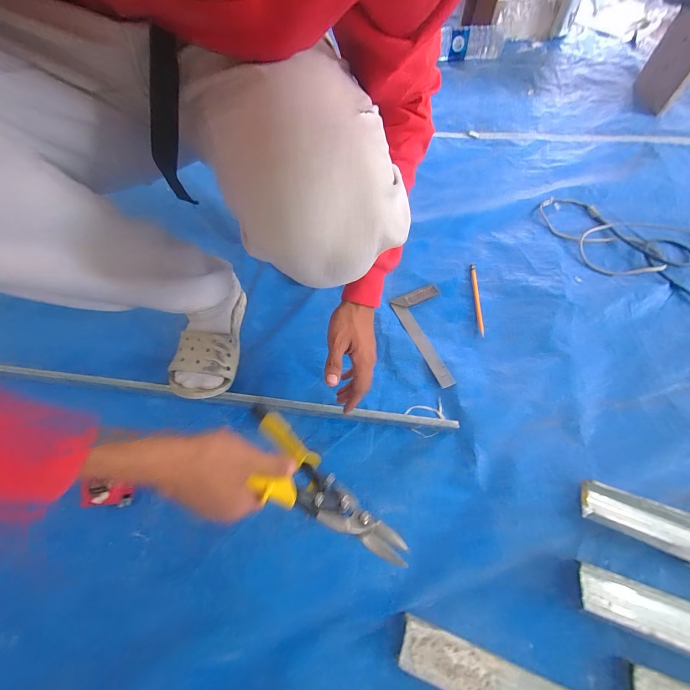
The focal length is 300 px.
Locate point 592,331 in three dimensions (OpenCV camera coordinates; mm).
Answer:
(457, -25, 552)

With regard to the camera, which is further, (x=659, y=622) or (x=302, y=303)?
(x=302, y=303)

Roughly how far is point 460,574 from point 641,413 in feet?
1.275

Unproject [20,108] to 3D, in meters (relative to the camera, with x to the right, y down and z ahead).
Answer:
(-0.272, -0.198, 0.251)

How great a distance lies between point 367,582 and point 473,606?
0.139m

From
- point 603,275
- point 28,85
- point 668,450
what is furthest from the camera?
point 603,275

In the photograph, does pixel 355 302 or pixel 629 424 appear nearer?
pixel 355 302

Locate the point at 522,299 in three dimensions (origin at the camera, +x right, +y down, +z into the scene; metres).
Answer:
(0.351, -0.091, 0.592)

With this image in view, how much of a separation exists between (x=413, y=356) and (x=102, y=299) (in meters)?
0.458

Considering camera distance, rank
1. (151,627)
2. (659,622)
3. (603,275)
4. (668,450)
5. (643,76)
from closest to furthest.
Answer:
(659,622) → (151,627) → (668,450) → (603,275) → (643,76)

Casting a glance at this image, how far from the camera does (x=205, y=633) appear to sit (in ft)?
1.301

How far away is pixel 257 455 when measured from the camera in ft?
0.872

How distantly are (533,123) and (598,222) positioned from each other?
384mm

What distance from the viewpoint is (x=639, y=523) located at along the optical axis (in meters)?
0.401

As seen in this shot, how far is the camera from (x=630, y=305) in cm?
56.4

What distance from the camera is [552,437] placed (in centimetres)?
47.1

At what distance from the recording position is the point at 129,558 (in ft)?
1.457

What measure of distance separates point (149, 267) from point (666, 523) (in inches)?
29.42

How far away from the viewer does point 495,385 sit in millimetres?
513

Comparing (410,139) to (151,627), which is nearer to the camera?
(410,139)

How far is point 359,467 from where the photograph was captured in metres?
0.476

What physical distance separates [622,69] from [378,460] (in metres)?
1.387

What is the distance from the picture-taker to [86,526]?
470 mm
